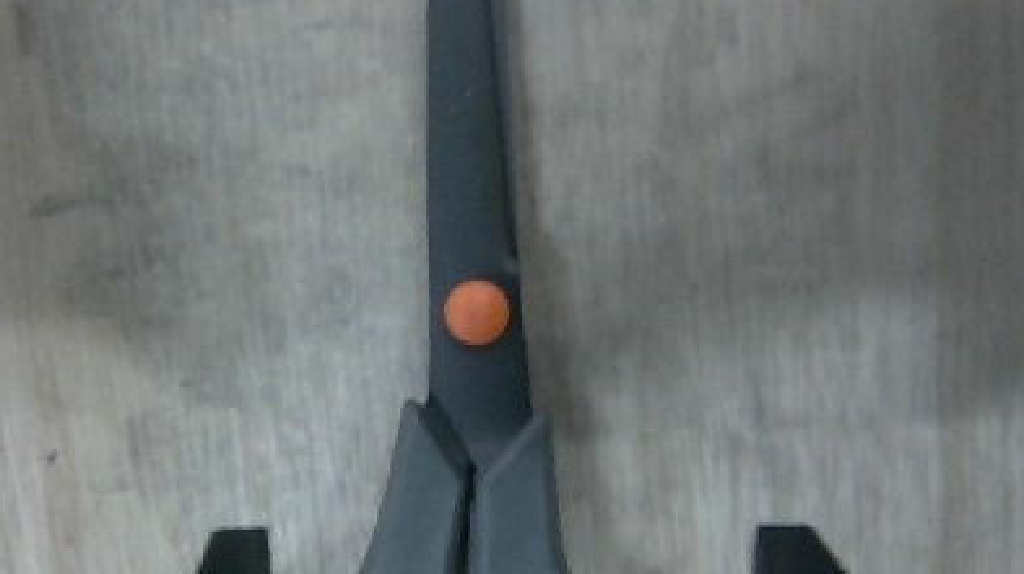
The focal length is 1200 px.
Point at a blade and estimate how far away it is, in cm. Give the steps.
Position in the image: (479, 385)
Edges: (428, 127), (506, 124)
Apparent size = √((506 − 428)² + (127 − 124)²) = 78 px
Real size ≈ 1.2 cm
Depth = focal length × real size ÷ apparent size = 1200 × 1.2 ÷ 78 = 18.5 cm
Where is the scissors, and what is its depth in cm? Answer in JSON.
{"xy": [469, 544], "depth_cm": 18.5}
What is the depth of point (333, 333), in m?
0.20
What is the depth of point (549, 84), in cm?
19.3
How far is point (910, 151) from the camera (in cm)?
19.0
